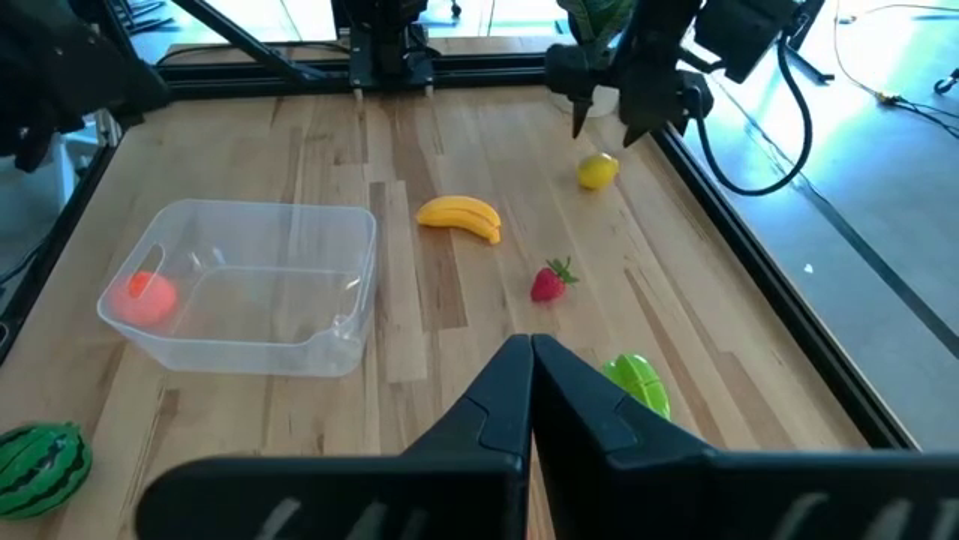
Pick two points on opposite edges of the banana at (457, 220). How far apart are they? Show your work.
True span: about 8.8 cm
Opposite edges: (421, 211), (498, 232)
Apparent span = sqrt((498 - 421)^2 + (232 - 211)^2) = 80 px
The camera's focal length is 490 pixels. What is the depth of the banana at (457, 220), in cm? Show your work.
Distance from the camera = focal length * true span / apparent span = 490 * 8.8 / 80 = 53.9 cm
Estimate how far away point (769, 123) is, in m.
2.452
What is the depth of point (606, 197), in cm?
61.1
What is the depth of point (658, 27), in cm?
49.1
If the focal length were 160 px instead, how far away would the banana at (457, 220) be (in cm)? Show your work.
Distance from the camera = focal length * true span / apparent span = 160 * 8.8 / 80 = 17.6 cm
